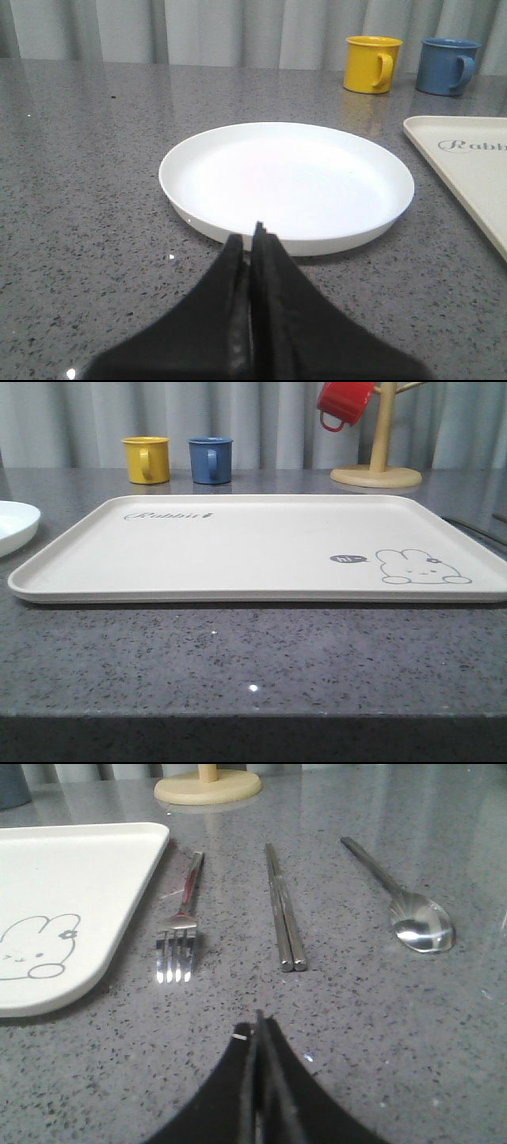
From the current fingertip position, the metal spoon at (412, 913) is reached by moving 10cm right, 0cm up and 15cm forward.
Along the gripper's pointing direction, the tray at (56, 897) lies ahead of the fingertips by 20cm.
With respect to the gripper tips, the lateral displacement of the silver fork at (180, 922) is 5cm left.
To bring the tool in line with the tray at (56, 897), nudge it left.
Along the tool axis, the silver fork at (180, 922) sits beyond the tool tip by 13cm.
